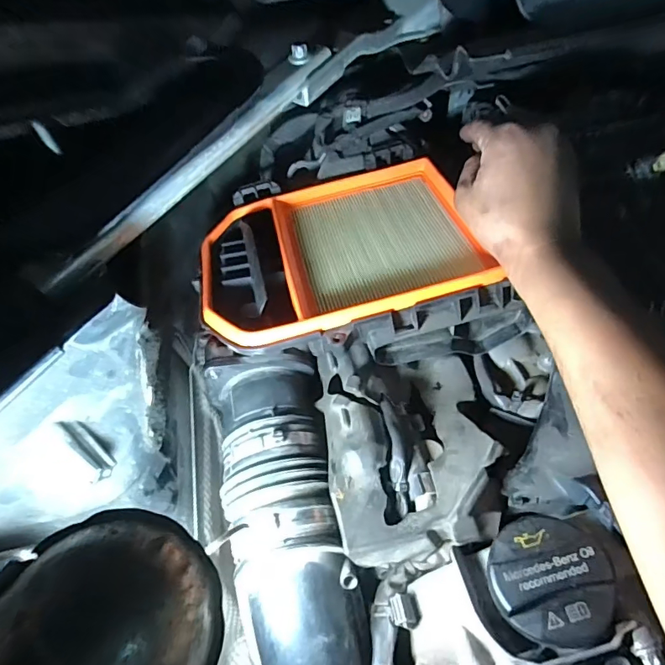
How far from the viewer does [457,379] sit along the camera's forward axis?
0.378 m

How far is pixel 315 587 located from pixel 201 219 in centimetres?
37.2

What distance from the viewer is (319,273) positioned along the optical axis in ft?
1.283

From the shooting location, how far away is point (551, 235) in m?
0.307

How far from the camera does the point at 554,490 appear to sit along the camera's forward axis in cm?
28.8

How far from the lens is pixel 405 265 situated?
1.257 feet

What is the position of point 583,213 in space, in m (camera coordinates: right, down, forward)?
(0.193, -0.091, 0.368)

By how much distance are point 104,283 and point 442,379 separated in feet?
0.855

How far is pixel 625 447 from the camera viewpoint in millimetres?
222

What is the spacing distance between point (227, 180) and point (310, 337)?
272 mm

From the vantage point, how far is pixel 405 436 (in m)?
0.332

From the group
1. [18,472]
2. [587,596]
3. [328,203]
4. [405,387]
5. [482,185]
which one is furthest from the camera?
[328,203]

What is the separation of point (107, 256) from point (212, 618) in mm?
243

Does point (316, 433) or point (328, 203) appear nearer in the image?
point (316, 433)

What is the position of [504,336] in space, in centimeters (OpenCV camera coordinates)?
(13.8, 0.3, 38.5)

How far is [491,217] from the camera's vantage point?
327mm

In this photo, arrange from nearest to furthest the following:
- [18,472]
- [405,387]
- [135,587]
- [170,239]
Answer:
[135,587] → [18,472] → [405,387] → [170,239]

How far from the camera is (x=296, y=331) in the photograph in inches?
13.67

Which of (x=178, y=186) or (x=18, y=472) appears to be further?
(x=178, y=186)

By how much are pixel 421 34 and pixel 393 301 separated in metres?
0.295

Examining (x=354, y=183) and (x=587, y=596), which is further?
(x=354, y=183)

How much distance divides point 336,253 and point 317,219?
0.057 meters

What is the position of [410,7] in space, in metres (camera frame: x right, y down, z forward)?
(0.075, -0.311, 0.461)
